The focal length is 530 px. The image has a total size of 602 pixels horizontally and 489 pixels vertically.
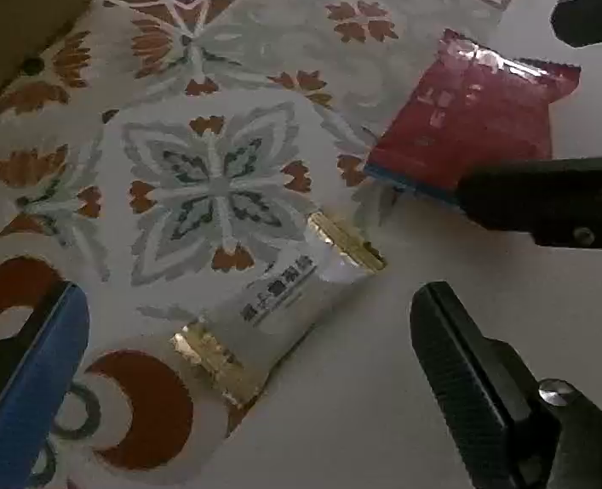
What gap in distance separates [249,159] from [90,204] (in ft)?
0.176

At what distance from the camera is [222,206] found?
0.160m

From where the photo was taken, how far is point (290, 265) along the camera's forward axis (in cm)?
14.1

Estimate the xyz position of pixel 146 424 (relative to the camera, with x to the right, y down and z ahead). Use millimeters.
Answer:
(-40, 50, 133)

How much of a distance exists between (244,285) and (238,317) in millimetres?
16

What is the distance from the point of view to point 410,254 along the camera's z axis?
6.10 inches

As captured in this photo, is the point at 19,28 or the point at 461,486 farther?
the point at 19,28

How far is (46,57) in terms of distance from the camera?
0.608 feet

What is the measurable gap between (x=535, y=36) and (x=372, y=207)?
113 millimetres

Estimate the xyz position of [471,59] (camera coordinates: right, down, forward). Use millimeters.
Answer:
(58, -59, 161)

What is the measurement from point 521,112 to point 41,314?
143 millimetres

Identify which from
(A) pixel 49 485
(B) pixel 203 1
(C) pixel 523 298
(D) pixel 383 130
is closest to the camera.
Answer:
(A) pixel 49 485

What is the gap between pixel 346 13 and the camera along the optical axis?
0.640 ft

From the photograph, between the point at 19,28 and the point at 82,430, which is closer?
the point at 82,430

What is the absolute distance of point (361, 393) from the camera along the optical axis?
0.138 m

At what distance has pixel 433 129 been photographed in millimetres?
150

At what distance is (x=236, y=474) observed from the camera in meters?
0.129

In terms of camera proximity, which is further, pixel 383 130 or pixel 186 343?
pixel 383 130

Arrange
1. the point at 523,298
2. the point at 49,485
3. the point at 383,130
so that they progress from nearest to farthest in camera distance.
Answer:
the point at 49,485, the point at 523,298, the point at 383,130

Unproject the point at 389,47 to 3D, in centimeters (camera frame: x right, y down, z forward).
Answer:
(3.5, -7.4, 18.9)

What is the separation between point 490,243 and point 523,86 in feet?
0.170

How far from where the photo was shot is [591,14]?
0.150 meters

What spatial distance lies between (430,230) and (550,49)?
0.345 ft
